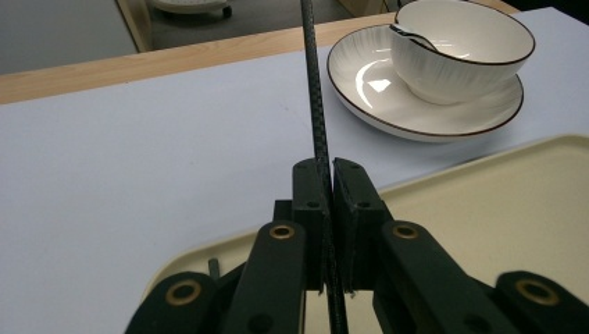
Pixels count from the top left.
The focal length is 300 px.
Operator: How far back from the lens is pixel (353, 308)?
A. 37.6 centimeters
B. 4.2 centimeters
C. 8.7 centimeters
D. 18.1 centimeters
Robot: D. 18.1 centimeters
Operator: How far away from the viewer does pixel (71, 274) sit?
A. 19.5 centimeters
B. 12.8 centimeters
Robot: A. 19.5 centimeters
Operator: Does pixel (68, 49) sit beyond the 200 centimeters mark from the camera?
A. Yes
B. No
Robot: B. No
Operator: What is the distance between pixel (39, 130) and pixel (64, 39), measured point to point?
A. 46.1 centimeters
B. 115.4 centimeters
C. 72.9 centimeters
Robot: B. 115.4 centimeters
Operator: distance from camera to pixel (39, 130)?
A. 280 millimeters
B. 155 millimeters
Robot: A. 280 millimeters
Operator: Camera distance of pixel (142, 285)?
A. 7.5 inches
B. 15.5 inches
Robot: A. 7.5 inches
